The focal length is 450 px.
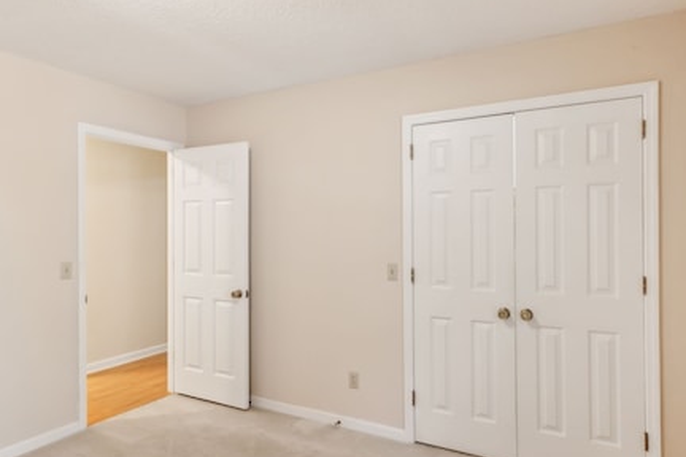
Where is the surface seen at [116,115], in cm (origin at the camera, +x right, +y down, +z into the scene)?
(-170, -85, 340)

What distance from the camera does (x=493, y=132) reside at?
268 cm

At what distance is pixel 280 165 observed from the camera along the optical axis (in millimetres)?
3468

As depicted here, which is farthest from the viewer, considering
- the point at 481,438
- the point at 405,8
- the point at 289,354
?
the point at 289,354

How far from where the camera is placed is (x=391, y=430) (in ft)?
9.76

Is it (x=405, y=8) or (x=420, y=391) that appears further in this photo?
(x=420, y=391)

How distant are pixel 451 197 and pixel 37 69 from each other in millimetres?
2773

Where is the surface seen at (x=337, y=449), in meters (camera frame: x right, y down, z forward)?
(-0.03, 1.41, 2.80)

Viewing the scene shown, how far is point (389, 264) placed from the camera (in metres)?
3.02

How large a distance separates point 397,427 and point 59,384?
2299mm

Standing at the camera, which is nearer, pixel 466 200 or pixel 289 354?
pixel 466 200

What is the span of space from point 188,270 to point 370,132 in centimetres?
192

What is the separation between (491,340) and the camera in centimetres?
267

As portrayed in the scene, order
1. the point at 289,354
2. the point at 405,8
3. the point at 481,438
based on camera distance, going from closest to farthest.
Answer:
the point at 405,8 < the point at 481,438 < the point at 289,354

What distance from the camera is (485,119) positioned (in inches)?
106

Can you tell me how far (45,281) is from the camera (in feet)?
9.61

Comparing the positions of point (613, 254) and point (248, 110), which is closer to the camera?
point (613, 254)

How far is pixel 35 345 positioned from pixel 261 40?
239 centimetres

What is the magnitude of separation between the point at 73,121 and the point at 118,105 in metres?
0.39

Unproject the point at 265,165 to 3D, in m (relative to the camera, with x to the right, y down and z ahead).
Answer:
(-0.60, -0.49, 3.53)

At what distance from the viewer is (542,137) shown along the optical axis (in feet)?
8.33

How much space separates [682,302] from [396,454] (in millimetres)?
1786

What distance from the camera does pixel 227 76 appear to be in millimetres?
3222
